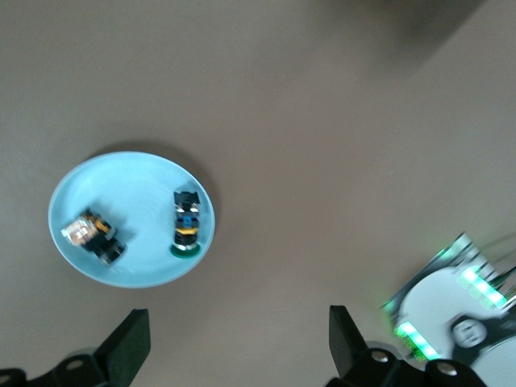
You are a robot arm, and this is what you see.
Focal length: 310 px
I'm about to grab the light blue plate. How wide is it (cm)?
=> 18.5 cm
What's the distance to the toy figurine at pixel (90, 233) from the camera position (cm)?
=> 35.4 cm
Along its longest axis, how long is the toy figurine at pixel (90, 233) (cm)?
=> 6.4 cm
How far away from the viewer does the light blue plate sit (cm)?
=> 36.9 cm
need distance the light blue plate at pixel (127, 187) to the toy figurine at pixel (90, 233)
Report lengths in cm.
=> 6.6 cm
